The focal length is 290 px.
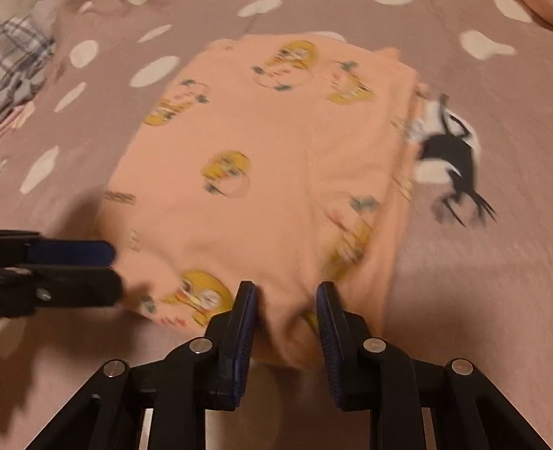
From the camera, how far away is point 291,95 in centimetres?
17.7

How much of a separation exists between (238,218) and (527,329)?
15.3 cm

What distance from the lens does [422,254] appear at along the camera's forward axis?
129 mm

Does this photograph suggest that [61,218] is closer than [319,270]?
No

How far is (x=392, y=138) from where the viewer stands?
0.140 m

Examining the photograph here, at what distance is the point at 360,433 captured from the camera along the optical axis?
0.095m

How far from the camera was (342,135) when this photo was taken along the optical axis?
14.7cm

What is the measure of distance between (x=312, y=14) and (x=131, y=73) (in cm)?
25.5

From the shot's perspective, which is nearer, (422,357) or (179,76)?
(422,357)

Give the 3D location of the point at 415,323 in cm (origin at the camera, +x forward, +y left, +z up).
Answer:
(11.3, -6.0, -4.4)

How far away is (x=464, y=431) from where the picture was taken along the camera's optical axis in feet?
0.142

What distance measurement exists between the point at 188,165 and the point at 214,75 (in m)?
0.092

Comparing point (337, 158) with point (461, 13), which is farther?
point (461, 13)

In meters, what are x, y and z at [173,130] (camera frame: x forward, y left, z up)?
(0.176, 0.067, 0.061)

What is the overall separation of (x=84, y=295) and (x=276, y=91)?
0.542 ft

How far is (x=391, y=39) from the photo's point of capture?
243 mm

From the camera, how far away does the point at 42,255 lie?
0.451 ft

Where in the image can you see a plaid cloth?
[3, 60]
